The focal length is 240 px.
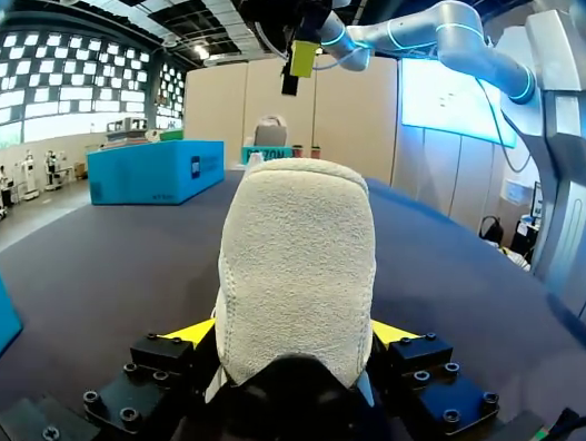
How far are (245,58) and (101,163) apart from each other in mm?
6319

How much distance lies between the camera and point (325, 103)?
6.806 ft

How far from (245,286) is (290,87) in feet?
0.98

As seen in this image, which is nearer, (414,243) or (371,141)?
(414,243)

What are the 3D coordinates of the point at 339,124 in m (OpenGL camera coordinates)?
(0.447, 0.930, -2.105)

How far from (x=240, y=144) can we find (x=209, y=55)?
16.875 feet

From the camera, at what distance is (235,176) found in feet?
2.96

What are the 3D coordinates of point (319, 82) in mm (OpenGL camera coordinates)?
(260, 1354, -2023)

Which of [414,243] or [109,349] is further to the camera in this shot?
[414,243]

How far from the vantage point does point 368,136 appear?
2.08 metres

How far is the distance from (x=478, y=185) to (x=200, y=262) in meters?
2.82

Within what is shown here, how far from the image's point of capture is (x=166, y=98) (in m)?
5.37

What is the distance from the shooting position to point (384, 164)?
212.4 cm

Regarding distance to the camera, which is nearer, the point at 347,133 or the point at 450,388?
the point at 450,388

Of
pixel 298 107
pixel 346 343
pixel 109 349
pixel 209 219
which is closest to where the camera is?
pixel 346 343

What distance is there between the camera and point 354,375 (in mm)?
72

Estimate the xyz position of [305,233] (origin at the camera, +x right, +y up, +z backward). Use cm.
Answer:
(0.4, -0.4, -8.2)

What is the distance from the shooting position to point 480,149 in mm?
1878

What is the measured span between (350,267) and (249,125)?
2522 mm

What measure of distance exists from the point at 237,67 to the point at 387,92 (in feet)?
5.30

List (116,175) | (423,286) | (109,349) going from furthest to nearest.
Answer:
1. (116,175)
2. (423,286)
3. (109,349)

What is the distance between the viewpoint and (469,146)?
6.260ft

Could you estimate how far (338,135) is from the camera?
2141 millimetres
